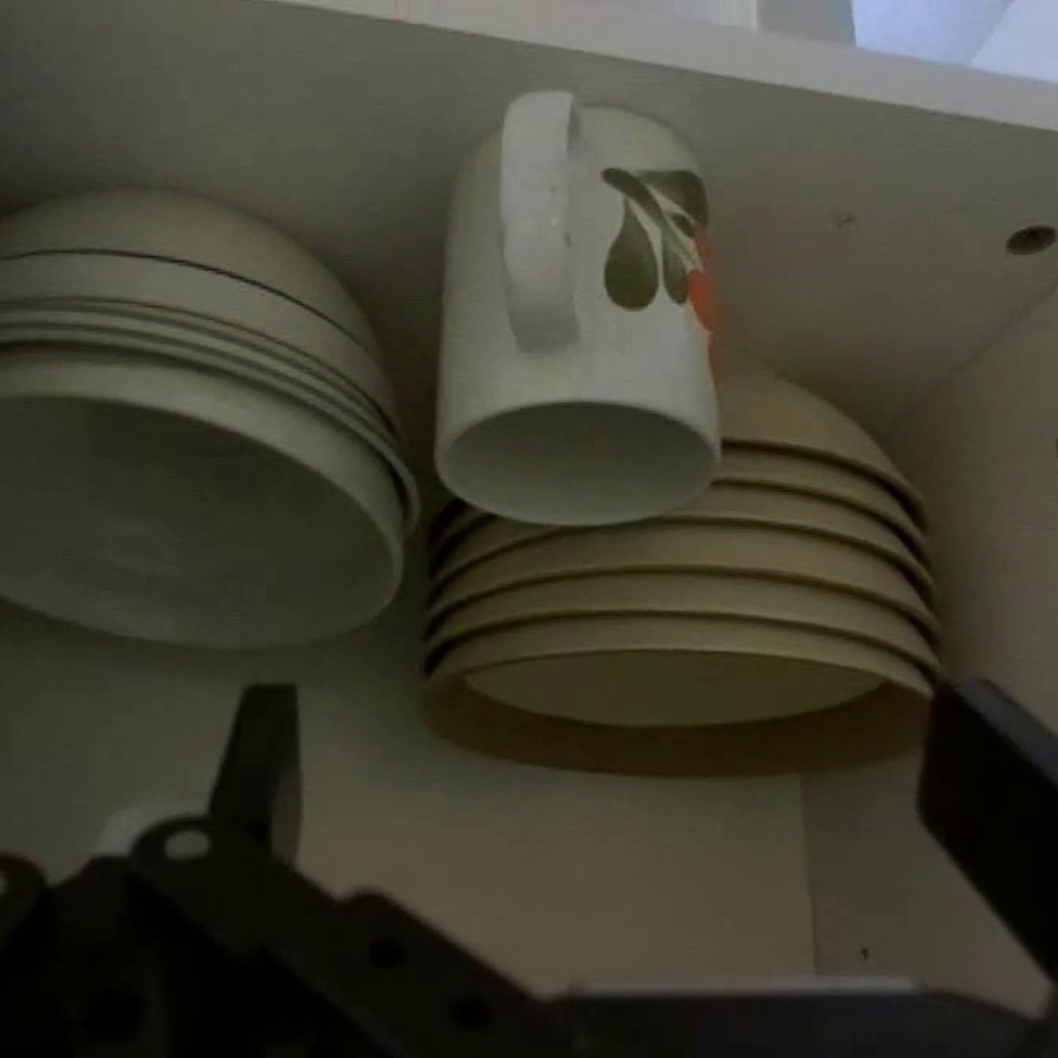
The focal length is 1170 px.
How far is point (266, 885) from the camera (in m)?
0.108
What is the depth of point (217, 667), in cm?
53.6
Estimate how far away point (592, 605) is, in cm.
38.6
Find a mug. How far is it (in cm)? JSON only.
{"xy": [579, 395], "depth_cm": 30.5}
